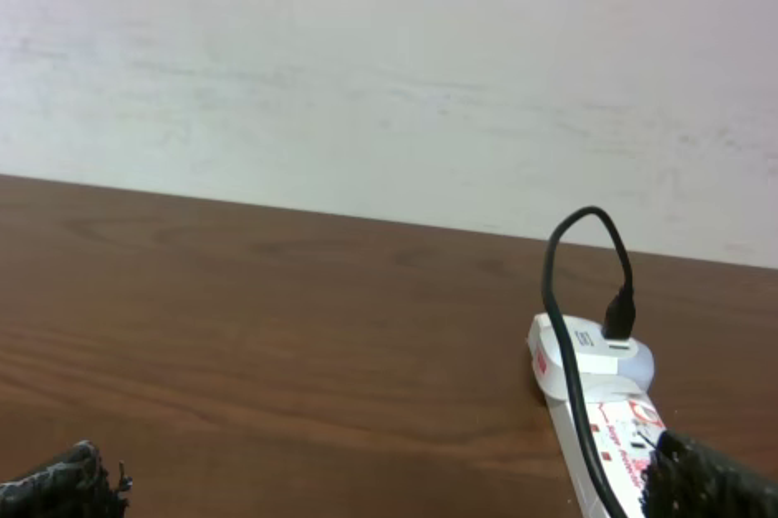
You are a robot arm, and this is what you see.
Q1. From the camera's view, to sweep the white adapter @ x=614, y=363 away from the gripper, do you sweep to the right? Return JSON.
A1. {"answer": "yes"}

Q2. Taking the gripper as zero, is the white adapter @ x=614, y=363's sideways error toward the camera's left or right? Return JSON.
A2. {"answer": "right"}

